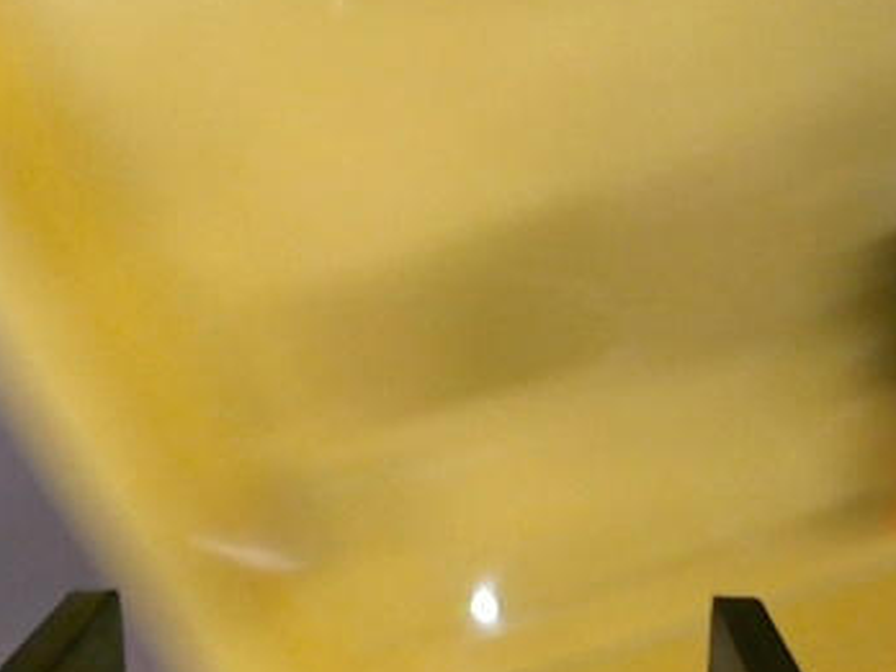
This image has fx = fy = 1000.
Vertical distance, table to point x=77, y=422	2.7 cm.
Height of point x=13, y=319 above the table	2.8 cm.
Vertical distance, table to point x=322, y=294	0.0 cm.
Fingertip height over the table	7.5 cm.
